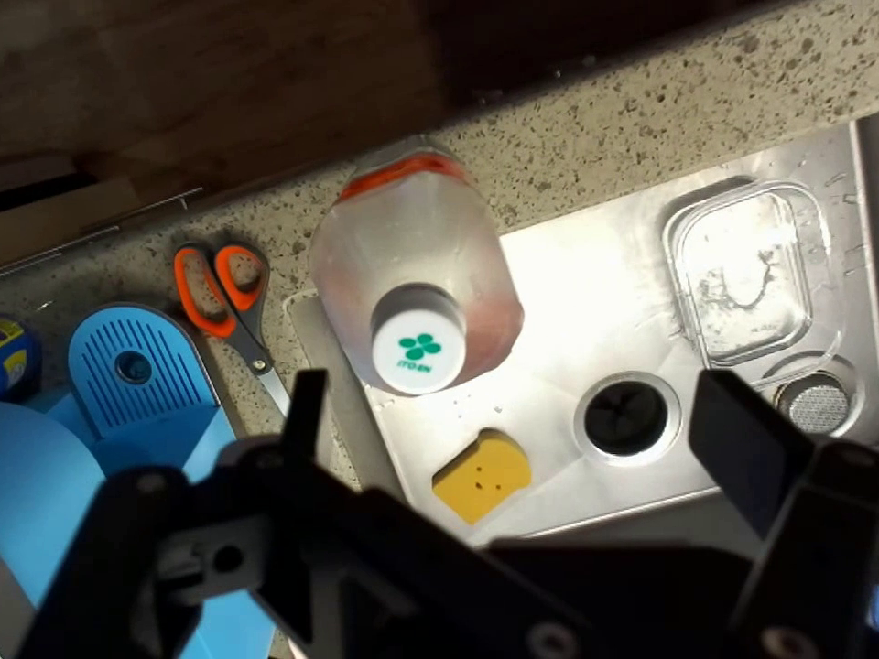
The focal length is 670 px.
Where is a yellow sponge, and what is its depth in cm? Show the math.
Position in the image: (482, 476)
Endpoints: (451, 507), (518, 446)
Apparent size = √((518 - 451)² + (507 - 446)²) = 91 px
Physical size ≈ 10.3 cm
Distance from the camera = focal length · physical size / apparent size = 670 · 10.3 / 91 = 75.8 cm
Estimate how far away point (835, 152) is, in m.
0.623
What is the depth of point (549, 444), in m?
0.731
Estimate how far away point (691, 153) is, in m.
0.479
